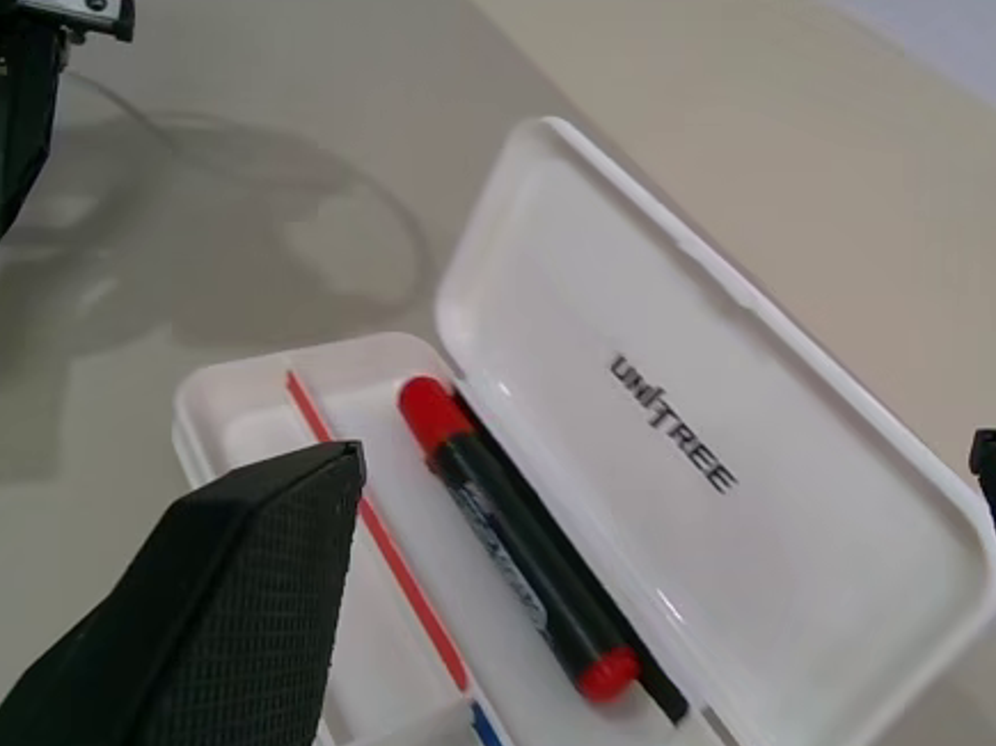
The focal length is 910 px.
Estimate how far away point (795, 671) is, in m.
0.236
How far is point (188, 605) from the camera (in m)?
0.064
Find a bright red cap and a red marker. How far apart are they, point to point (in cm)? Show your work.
Bright red cap: at (607, 678), depth ~ 24.1 cm
Red marker: at (568, 616), depth ~ 24.9 cm
Difference in the image plane ~ 1.8 cm
Depth difference = 24.9 - 24.1 = 0.8 cm
Total distance = sqrt(difference in the image plane**2 + depth difference**2) = sqrt(1.8**2 + 0.8**2) = 2.0 cm
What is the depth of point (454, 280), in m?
0.313
